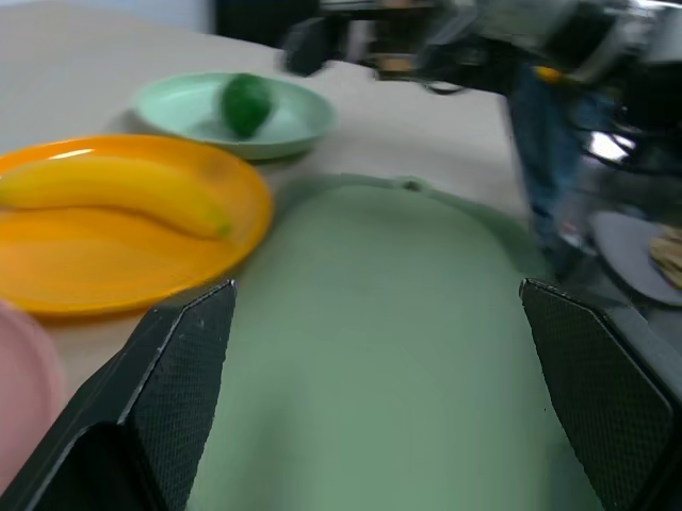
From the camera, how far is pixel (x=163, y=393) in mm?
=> 64 mm
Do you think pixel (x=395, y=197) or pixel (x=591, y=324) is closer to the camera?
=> Pixel (x=591, y=324)
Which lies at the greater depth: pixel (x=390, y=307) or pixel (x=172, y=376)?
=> Pixel (x=390, y=307)
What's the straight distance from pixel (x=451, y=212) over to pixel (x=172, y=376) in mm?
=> 307 mm
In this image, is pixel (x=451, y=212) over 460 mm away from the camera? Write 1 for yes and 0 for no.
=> 0
